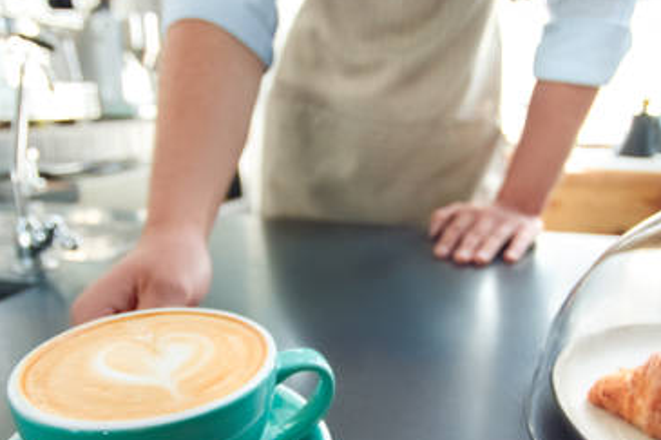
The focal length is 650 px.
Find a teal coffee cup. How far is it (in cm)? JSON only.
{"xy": [160, 410], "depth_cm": 27.9}
